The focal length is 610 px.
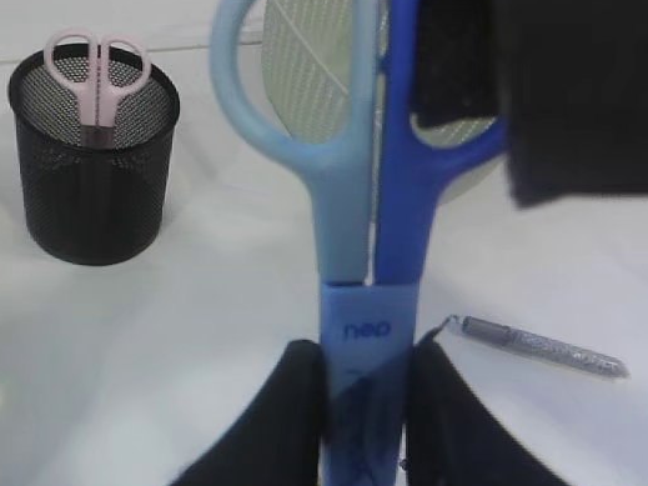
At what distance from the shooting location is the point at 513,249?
1.610 ft

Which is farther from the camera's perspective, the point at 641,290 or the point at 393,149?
the point at 641,290

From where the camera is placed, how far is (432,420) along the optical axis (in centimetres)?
9.0

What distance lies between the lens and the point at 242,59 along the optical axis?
20.99 inches

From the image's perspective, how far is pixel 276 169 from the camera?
466 millimetres

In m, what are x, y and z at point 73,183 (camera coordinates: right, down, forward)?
(-0.128, -0.031, 0.322)

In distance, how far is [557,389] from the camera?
420 millimetres

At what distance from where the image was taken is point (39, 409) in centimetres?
32.1

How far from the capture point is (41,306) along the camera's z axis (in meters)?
0.35

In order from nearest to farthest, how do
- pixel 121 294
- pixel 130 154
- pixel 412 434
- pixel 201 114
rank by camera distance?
1. pixel 412 434
2. pixel 130 154
3. pixel 121 294
4. pixel 201 114

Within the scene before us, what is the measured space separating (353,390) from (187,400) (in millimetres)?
253

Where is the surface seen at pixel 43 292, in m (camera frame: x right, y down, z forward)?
(-0.158, 0.028, 0.358)

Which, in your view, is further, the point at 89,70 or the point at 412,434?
the point at 89,70

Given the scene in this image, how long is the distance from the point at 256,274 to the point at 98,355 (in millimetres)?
107

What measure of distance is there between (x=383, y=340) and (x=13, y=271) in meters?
0.31

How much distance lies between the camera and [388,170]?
96mm

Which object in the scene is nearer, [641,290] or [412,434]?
[412,434]

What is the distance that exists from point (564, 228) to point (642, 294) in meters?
0.08

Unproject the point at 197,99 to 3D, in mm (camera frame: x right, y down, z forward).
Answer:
(-99, -114, 488)

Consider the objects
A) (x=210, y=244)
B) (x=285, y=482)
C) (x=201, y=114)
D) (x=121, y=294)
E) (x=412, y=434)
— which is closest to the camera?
(x=285, y=482)

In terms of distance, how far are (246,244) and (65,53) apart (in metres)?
0.16

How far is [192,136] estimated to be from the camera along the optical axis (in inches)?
18.20

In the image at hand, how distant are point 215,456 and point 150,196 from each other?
0.973ft
